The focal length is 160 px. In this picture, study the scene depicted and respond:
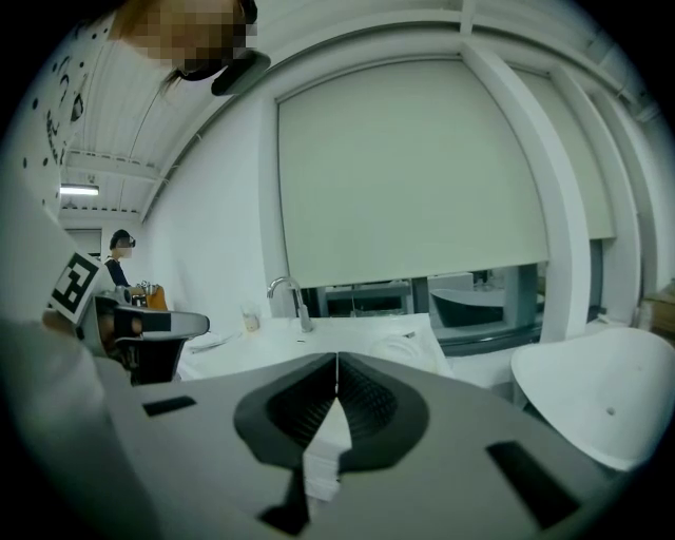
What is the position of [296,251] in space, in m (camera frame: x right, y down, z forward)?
(-0.263, -0.131, 0.946)

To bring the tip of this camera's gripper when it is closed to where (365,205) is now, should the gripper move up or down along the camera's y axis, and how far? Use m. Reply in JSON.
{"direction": "up", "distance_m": 0.407}

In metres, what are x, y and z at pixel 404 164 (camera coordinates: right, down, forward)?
(0.333, -0.565, 0.698)

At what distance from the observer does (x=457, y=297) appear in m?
1.266

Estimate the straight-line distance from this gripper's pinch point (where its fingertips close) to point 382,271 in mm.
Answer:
721

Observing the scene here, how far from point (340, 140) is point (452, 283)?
104.18 inches

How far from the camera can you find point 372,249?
79.6 centimetres

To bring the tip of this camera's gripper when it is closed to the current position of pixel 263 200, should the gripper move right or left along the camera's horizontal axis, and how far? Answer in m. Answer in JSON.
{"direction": "left", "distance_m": 0.444}

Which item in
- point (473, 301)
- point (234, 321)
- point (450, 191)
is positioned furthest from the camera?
point (473, 301)

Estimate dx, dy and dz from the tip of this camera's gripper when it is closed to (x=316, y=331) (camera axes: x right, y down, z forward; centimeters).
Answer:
(-9.4, 20.3, 55.8)

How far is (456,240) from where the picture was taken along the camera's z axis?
65.9 centimetres

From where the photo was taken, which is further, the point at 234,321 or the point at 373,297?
the point at 373,297

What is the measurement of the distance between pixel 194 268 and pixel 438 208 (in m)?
1.813

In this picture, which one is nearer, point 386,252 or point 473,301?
point 386,252

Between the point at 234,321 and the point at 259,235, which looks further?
the point at 234,321

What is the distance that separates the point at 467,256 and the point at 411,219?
32.9 cm

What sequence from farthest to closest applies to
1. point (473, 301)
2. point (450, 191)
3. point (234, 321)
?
1. point (473, 301)
2. point (234, 321)
3. point (450, 191)

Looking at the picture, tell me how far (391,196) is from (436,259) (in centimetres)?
38.3

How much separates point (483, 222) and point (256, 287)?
4.072ft

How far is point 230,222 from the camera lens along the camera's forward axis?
887 millimetres

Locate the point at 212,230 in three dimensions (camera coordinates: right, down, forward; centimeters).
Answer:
(-93.4, -31.2, 96.4)

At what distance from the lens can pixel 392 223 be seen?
751mm

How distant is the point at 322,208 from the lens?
86.7cm

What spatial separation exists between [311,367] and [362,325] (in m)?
0.572

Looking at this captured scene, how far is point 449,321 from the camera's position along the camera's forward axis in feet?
4.111

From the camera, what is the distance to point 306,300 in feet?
3.742

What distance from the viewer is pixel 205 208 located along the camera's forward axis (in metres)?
0.997
